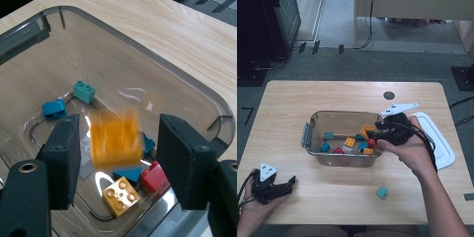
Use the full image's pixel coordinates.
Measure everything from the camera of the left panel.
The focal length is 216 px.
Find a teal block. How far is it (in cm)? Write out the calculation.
Pixel: (84, 91)
Endpoints: (73, 87), (94, 97)
Span in pixels = √((94 − 73)² + (97 − 87)²) = 23 px
True span ≈ 3.4 cm
Depth = focal length × true span ÷ span in pixels = 216 × 3.4 ÷ 23 = 31.9 cm
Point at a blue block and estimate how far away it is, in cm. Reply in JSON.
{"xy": [53, 110], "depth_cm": 30.8}
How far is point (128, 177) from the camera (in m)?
0.248
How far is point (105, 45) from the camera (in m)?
0.242
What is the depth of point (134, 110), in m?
0.286
